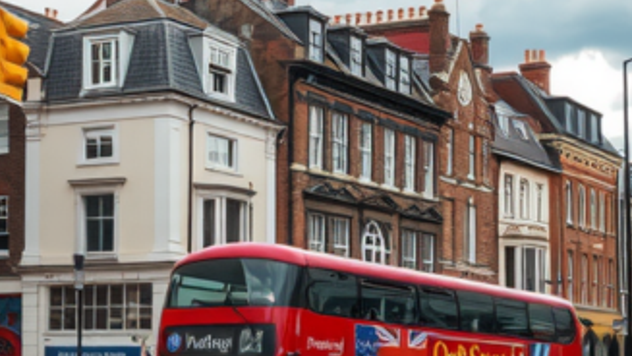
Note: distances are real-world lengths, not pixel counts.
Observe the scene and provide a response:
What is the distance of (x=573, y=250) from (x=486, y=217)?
9977 millimetres

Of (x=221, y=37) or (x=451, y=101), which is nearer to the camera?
(x=221, y=37)

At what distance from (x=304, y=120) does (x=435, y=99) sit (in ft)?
34.7

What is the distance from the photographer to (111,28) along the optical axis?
4316 centimetres

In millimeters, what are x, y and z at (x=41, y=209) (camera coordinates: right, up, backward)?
(-7908, -920, -43250)

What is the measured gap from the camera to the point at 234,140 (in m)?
44.5

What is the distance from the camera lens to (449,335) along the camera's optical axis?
76.6ft

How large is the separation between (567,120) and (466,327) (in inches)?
1904

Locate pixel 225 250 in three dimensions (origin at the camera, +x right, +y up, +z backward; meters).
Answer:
(-1.22, -0.98, -20.30)

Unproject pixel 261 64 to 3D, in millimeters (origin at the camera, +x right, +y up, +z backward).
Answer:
(-1707, 3563, -47555)

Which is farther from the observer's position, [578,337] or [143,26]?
[143,26]

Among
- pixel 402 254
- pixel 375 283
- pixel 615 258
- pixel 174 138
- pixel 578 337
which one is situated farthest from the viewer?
pixel 615 258

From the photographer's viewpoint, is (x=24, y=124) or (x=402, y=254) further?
(x=402, y=254)

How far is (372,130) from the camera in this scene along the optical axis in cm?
5168

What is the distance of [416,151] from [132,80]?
50.3ft

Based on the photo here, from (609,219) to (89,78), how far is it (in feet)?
124

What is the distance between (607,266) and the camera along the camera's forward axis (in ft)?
241

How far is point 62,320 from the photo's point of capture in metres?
42.9

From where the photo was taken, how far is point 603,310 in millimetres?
72124

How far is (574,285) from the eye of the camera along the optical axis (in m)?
68.4

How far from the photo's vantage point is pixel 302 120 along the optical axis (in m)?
47.3

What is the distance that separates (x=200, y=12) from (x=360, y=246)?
9366mm

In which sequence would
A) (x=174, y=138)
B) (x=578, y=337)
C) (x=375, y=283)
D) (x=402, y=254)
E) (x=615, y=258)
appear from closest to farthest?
(x=375, y=283)
(x=578, y=337)
(x=174, y=138)
(x=402, y=254)
(x=615, y=258)
